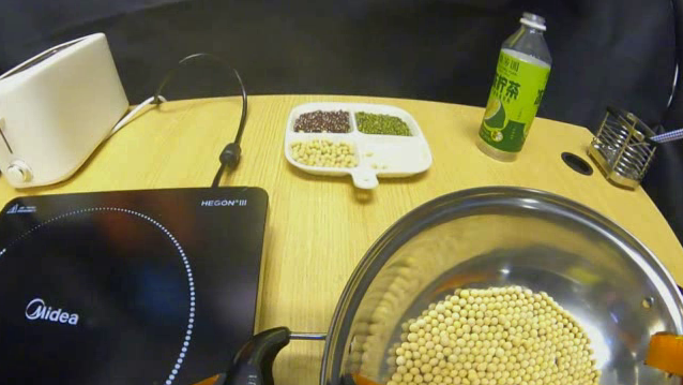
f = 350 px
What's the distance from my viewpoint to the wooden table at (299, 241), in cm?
25.7cm
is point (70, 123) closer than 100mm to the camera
nope
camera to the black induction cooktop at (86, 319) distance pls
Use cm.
13.7cm
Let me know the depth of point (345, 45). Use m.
0.517m
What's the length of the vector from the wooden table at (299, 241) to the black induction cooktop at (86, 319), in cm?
16.4cm
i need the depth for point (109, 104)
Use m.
0.372m
